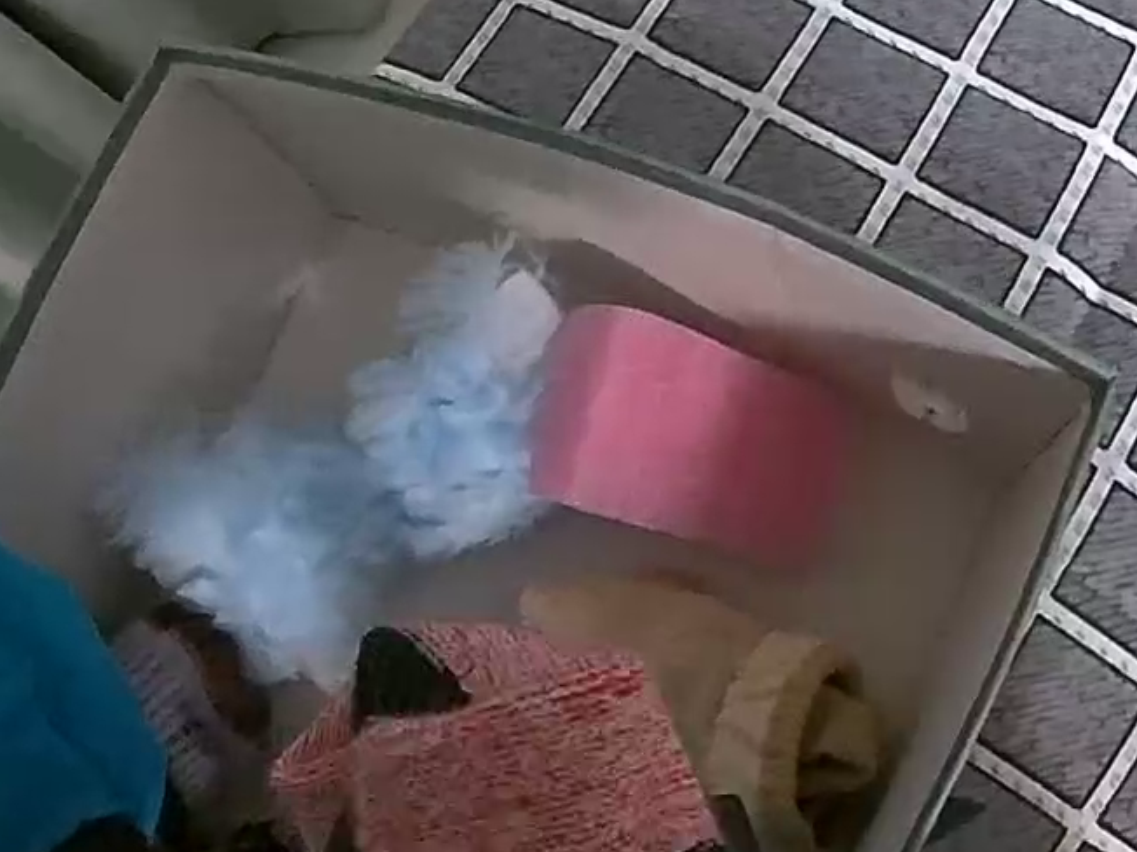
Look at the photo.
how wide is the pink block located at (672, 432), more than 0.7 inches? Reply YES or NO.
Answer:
YES.
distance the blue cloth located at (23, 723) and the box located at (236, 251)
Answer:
6.0 inches.
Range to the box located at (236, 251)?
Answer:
10.4 inches.
